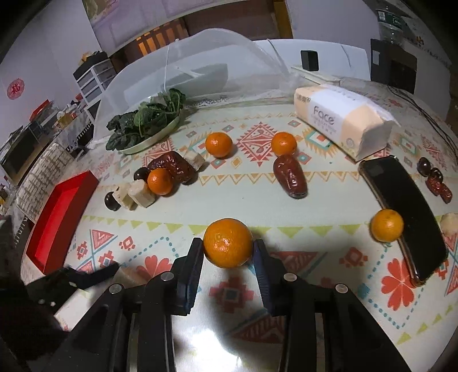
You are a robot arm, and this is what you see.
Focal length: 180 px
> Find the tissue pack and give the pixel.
<340, 117>
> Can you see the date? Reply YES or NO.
YES.
